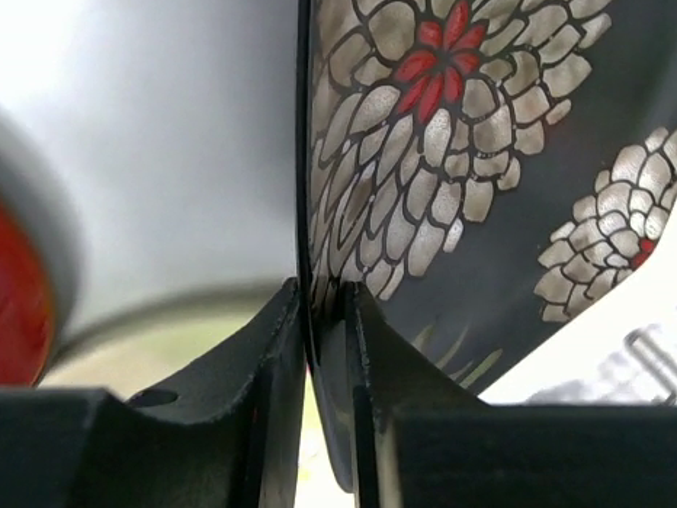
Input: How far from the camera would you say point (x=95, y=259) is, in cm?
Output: 18.8 cm, roughly.
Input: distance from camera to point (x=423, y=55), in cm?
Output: Maybe 14.8 cm.
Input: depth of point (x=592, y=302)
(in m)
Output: I'd say 0.243 m.
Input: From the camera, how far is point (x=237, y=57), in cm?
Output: Somewhere near 15.8 cm.
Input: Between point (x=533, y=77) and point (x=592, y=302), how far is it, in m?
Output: 0.116 m or so.
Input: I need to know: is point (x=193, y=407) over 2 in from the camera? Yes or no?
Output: yes
